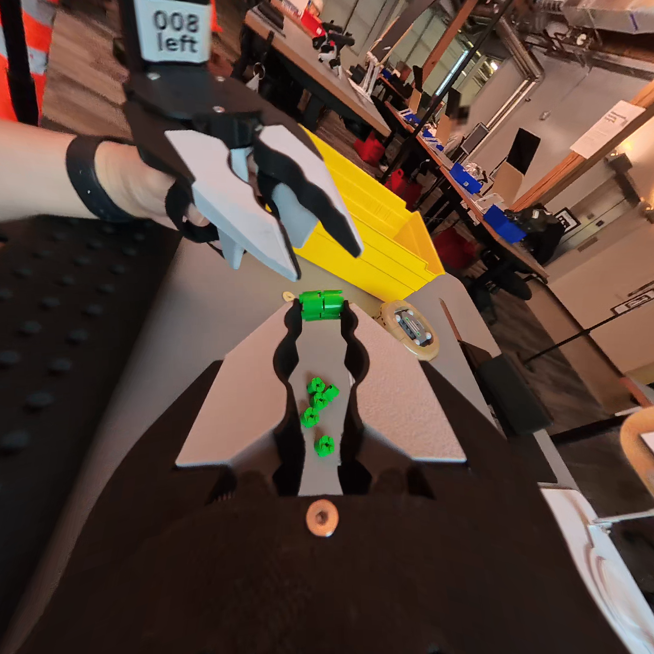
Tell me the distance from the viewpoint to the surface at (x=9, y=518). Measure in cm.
12.3 cm.

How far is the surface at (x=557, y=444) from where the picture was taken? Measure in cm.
159.8 cm.

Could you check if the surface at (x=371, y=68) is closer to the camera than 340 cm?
Yep.

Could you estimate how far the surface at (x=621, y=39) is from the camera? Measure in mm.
4034 mm.

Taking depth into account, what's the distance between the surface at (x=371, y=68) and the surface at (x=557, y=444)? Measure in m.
2.482 m.

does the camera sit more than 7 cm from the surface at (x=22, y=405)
Yep.

